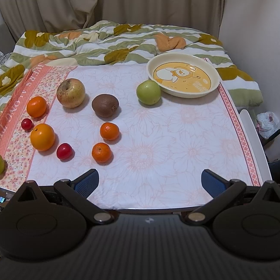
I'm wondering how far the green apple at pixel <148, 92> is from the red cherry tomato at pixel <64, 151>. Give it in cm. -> About 21.2 centimetres.
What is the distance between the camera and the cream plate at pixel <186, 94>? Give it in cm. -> About 34.0 centimetres.
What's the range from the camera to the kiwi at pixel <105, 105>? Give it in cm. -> About 32.4 centimetres.
